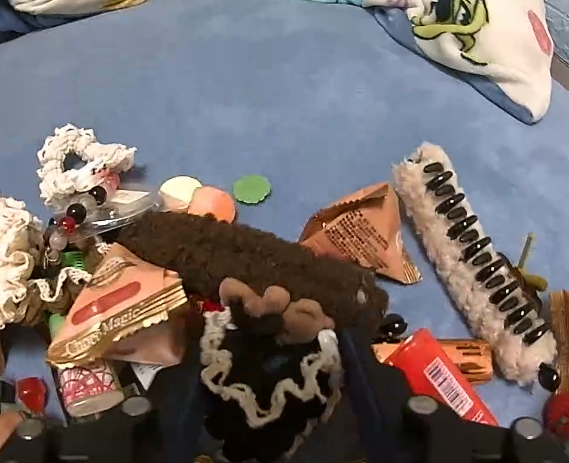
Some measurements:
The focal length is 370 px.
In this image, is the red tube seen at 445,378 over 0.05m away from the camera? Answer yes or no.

yes

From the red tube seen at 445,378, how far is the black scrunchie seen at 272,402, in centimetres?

Best guess: 6.9cm.

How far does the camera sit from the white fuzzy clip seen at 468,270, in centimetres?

The white fuzzy clip seen at 468,270 sits about 15.4cm away.

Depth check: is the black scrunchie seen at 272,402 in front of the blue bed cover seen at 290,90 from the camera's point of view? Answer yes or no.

yes

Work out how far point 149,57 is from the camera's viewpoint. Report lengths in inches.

Close to 12.5in.

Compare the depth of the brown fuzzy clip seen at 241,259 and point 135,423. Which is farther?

I'd go with the brown fuzzy clip seen at 241,259.

